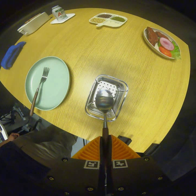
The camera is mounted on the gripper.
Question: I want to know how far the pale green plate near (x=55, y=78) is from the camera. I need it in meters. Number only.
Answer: 0.289

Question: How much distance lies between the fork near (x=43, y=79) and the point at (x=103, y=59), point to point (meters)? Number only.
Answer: 0.235

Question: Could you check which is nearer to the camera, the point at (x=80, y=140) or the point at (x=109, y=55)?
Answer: point at (x=109, y=55)

